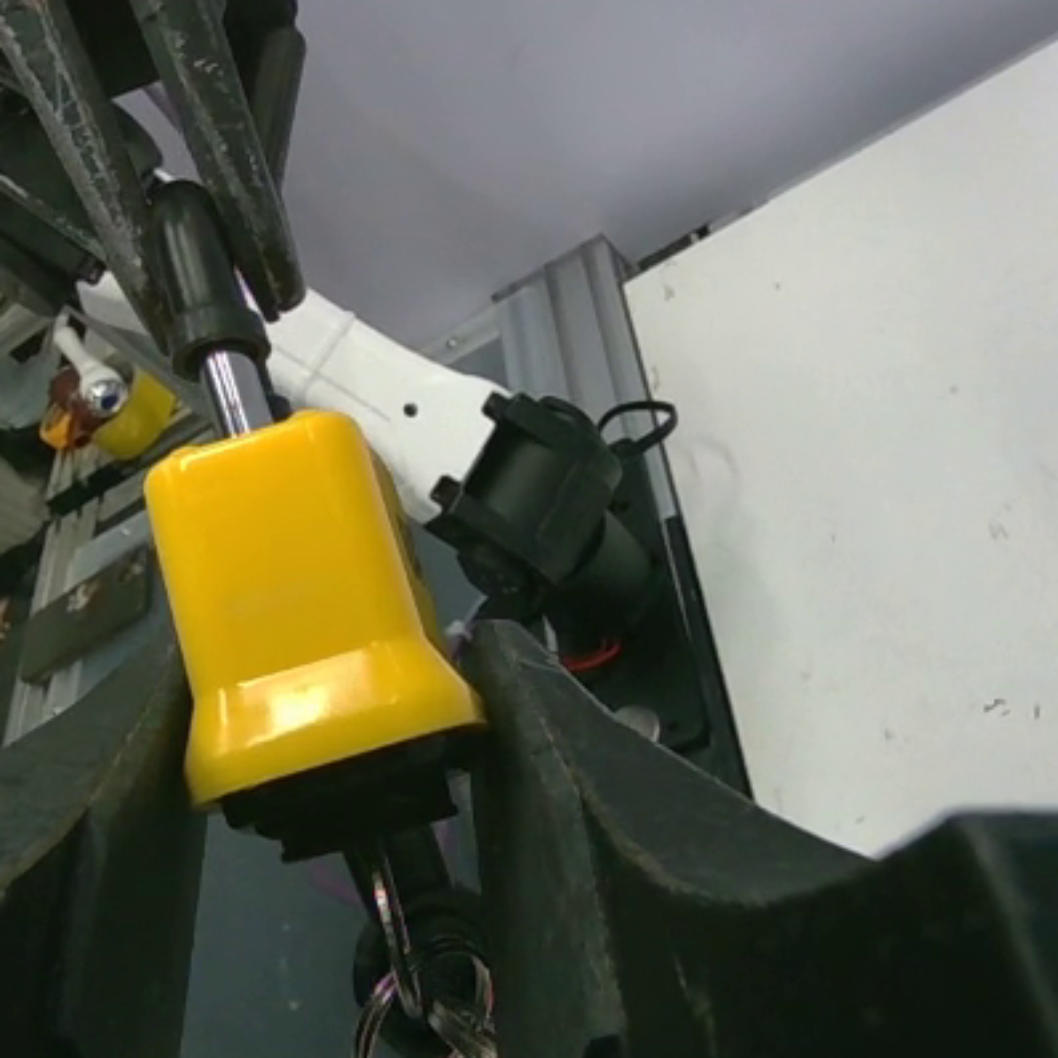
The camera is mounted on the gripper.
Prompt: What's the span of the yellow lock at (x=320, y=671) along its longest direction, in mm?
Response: 34 mm

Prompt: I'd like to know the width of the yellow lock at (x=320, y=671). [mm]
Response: 23 mm

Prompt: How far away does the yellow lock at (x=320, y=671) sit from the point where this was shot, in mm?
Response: 106 mm

